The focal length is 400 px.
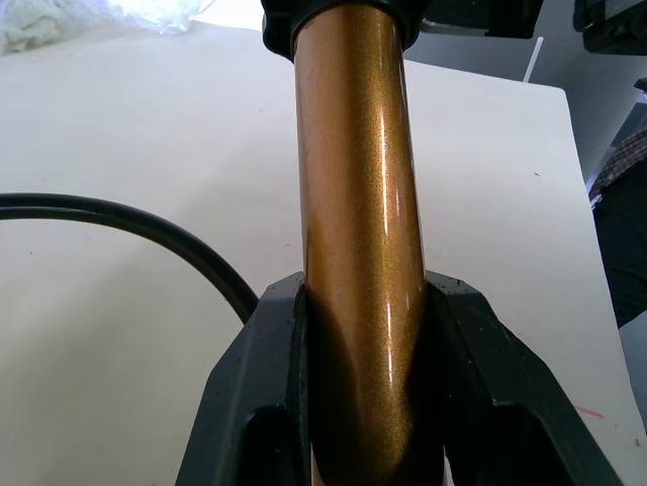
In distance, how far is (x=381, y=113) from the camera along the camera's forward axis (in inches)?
3.34

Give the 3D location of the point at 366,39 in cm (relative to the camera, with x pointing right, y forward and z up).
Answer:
(0.9, 8.6, 4.4)

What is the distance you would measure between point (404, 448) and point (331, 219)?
0.04m

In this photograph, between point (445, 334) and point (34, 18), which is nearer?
point (445, 334)

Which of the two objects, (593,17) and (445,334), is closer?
(445,334)

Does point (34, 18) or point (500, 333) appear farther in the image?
point (34, 18)

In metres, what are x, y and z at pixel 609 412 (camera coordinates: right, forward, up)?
(0.132, 0.182, -0.078)

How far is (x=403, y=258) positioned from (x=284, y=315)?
26 mm

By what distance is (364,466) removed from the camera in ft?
0.22

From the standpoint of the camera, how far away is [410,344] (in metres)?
0.07

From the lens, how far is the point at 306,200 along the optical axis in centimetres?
8.6

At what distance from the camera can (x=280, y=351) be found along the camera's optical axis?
0.06 m

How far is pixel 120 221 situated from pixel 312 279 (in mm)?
70

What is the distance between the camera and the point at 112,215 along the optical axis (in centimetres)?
11.8

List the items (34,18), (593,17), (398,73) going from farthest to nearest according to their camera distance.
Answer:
(34,18) → (593,17) → (398,73)

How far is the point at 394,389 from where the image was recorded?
0.228 feet

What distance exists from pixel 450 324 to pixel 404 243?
19 mm

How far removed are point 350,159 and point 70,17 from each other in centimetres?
61.2

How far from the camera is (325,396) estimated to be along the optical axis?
0.07m

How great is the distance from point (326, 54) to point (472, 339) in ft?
0.21

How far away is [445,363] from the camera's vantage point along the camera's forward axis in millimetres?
68

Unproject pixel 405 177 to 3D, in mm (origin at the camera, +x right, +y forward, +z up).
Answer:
(18, 85, 14)

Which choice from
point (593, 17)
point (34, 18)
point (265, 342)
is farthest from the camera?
point (34, 18)
